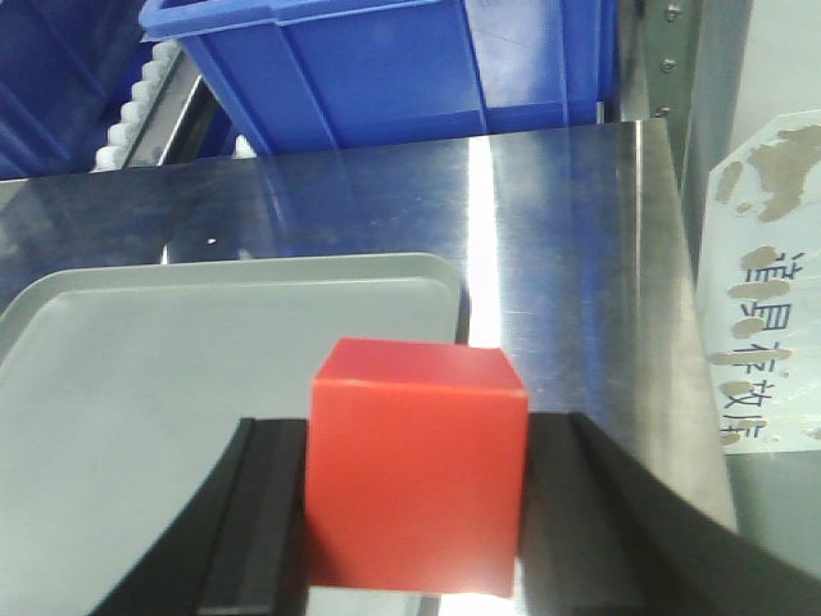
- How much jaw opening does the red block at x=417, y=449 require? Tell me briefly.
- Approximately 34 mm.
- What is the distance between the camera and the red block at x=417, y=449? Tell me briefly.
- Approximately 98 mm.
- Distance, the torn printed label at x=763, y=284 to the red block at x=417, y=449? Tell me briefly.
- I get 880 mm.
